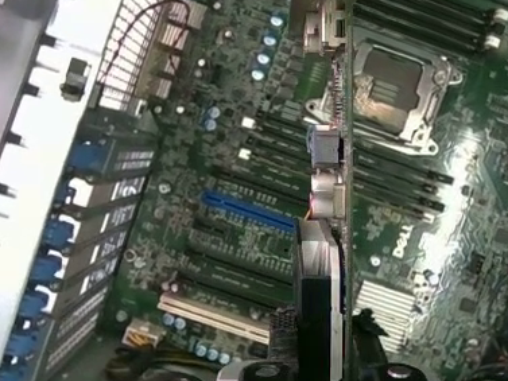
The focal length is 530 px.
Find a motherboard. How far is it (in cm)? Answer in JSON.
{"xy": [468, 82], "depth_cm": 39.4}
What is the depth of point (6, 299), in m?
0.241
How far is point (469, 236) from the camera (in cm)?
39.8
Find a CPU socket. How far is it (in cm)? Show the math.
Position in the image: (399, 88)
Edges: (378, 142), (410, 46)
Span in pixels = √((410 - 378)² + (142 - 46)²) = 101 px
Physical span ≈ 7.4 cm
Distance = focal length · physical span / span in pixels = 530 · 7.4 / 101 = 38.8 cm
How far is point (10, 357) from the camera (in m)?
0.277
